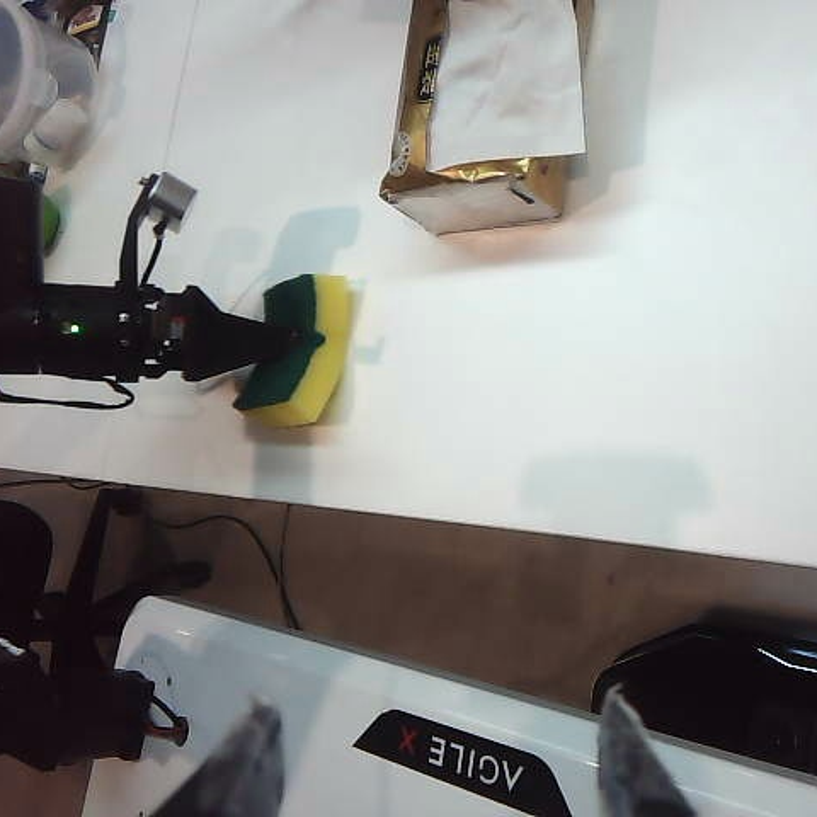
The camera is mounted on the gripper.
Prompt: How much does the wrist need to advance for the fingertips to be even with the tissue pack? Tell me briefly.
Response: About 36.6 centimetres, forward only.

